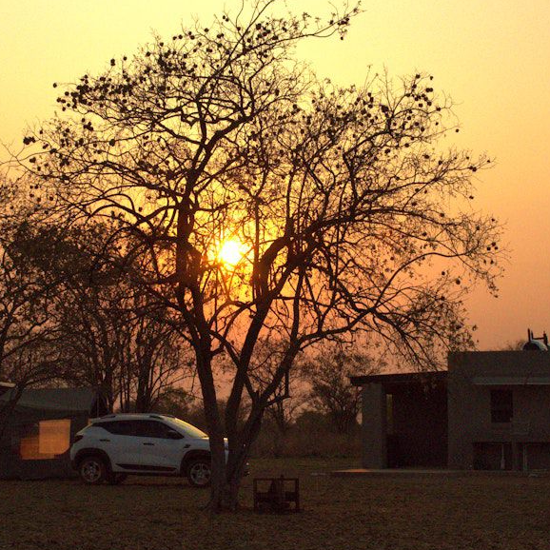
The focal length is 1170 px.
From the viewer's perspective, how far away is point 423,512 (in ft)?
64.3

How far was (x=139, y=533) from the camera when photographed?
15751 mm

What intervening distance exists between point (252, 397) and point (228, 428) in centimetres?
68

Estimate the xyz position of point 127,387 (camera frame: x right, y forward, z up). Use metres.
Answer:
(-5.12, 40.77, -3.92)

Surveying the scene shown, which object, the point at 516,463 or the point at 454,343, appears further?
the point at 516,463

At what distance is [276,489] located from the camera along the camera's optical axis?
1957cm

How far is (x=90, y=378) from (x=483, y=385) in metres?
12.5

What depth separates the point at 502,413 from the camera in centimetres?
3551

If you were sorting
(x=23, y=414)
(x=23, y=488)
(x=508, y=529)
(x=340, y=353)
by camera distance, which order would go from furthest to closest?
1. (x=23, y=414)
2. (x=23, y=488)
3. (x=340, y=353)
4. (x=508, y=529)

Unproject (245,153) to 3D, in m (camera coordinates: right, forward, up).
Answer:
(-0.48, 18.79, 1.95)

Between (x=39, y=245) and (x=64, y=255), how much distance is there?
0.42 metres

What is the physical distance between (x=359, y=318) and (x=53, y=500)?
7395 mm

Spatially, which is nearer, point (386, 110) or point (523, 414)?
point (386, 110)

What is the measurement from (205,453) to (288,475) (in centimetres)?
702

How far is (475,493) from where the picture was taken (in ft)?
80.3

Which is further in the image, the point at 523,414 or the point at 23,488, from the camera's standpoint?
the point at 523,414

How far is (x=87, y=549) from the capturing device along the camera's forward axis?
45.3 ft

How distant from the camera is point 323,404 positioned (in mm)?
74540

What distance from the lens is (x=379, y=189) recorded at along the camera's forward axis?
18850mm

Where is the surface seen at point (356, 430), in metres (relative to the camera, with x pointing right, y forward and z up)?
(4.72, 67.64, -9.02)

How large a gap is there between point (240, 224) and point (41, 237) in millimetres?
3184

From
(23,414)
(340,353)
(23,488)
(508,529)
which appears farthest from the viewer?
(23,414)

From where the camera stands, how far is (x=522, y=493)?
2437 cm
